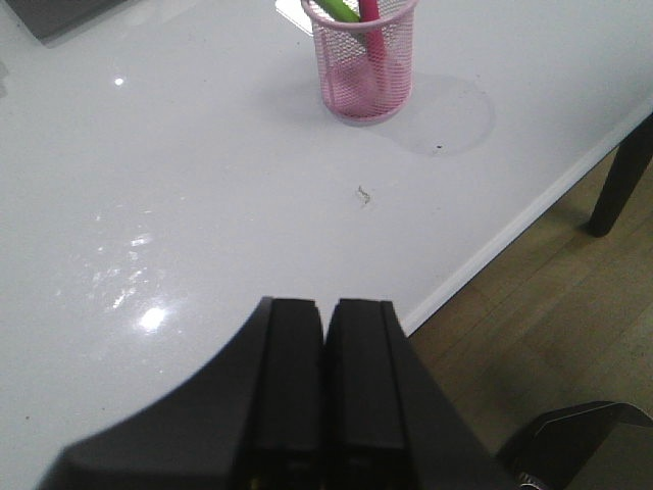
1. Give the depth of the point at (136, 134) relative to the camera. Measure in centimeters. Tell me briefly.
Estimated at 45.1 centimeters.
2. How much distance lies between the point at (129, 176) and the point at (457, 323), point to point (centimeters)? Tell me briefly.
Around 86.4 centimeters.
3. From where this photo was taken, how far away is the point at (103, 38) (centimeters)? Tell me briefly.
Its depth is about 52.8 centimeters.
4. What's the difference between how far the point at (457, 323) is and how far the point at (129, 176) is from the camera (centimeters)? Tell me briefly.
Depth difference is 68.5 centimeters.
